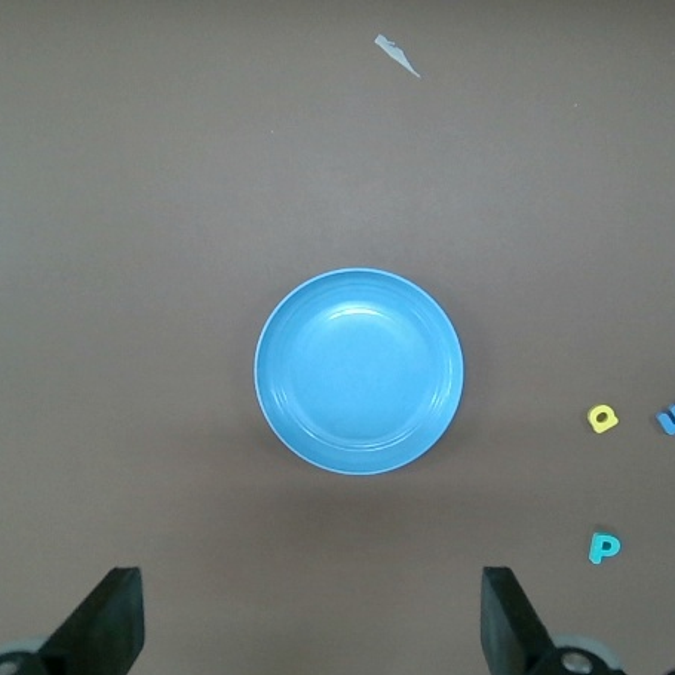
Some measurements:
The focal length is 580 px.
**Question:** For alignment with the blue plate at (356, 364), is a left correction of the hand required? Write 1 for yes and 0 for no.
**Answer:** 0

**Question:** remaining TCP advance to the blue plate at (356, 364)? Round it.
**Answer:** 40 cm

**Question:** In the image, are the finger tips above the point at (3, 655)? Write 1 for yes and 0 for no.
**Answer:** 1

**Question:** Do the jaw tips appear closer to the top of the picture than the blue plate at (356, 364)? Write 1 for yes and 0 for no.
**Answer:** 0

